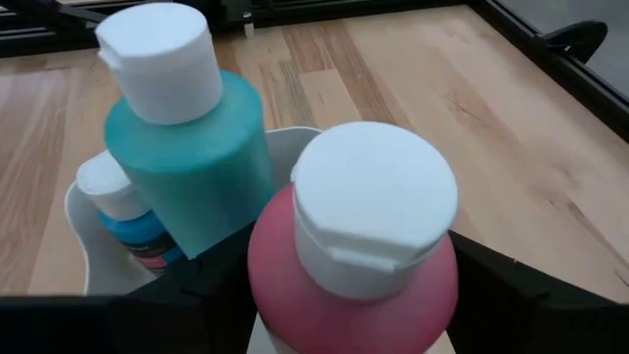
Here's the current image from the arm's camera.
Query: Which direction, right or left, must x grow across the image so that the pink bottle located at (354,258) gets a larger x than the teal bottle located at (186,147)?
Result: right
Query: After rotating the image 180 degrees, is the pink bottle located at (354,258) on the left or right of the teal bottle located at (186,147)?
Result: left
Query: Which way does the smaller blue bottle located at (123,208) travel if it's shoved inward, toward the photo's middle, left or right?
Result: right
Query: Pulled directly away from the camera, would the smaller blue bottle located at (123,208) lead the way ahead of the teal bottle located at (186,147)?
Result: yes
